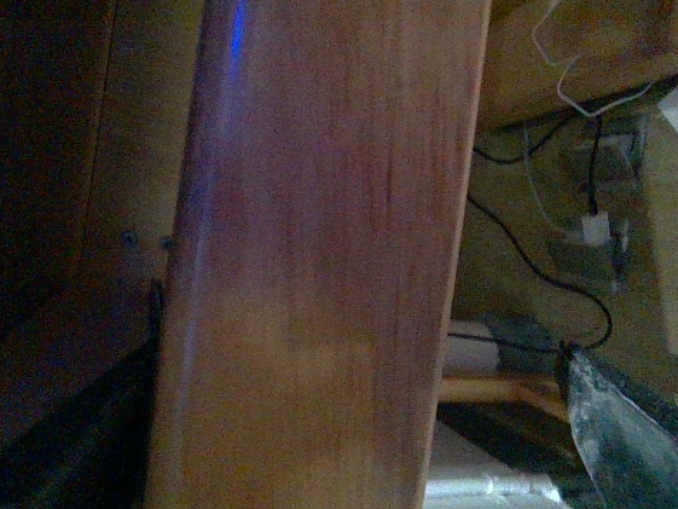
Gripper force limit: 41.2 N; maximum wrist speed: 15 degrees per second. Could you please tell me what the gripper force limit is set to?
41.2 N
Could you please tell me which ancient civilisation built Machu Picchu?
Machu Picchu was built by the Inca.
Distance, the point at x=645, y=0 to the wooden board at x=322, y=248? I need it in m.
It's about 0.817 m.
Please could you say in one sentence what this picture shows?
It shows a dim close-up of a long piece of brown wood, with loose cables in the background on the right.
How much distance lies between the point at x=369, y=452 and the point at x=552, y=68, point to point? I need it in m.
approx 0.896 m
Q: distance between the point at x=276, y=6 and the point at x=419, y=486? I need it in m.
Around 0.078 m, point to point.
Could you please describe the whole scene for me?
A smooth, reddish-brown wooden surface fills the middle of a dim, grainy view, running from top to bottom. To the right are black and white cables, with what look like wall sockets and a white plug. Dark, pointed shapes that look like gripper fingers reach in at the lower left and lower right.
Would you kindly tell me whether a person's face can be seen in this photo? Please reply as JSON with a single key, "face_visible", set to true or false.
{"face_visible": false}
